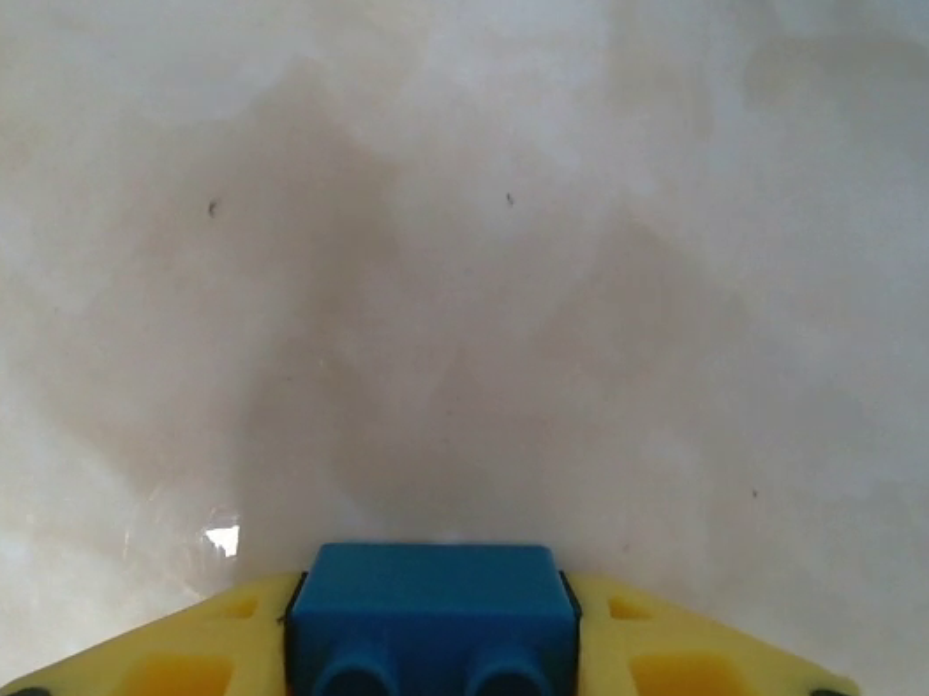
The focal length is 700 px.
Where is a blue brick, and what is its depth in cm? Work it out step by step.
Location: (434, 652)
Edge pixels: (288, 655), (575, 655)
Span in the image = 575 - 288 = 287 px
True span ~ 2.9 cm
Distance = focal length * true span / span in the image = 700 * 2.9 / 287 = 7.1 cm
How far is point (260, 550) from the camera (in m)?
0.10
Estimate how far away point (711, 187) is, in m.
0.09
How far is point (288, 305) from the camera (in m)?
0.09
